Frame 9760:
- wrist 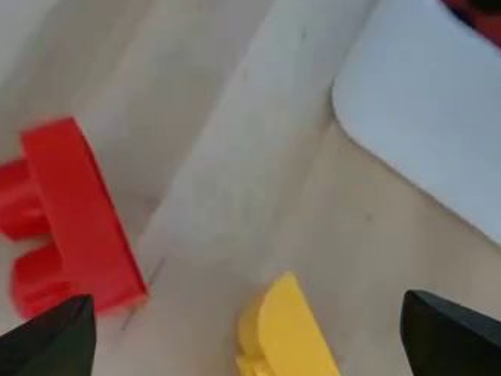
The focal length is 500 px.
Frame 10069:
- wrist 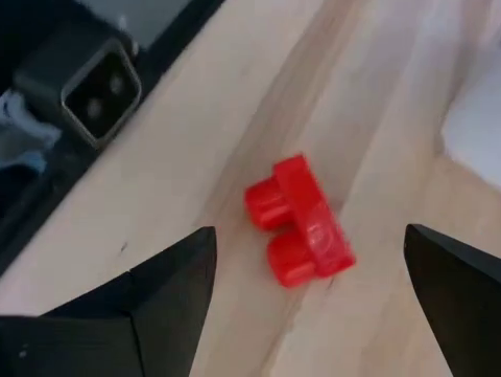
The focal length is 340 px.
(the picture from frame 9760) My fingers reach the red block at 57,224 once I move 2 inches left, 0 inches up and 2 inches forward.
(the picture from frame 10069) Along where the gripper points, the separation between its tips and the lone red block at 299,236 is 2 inches.
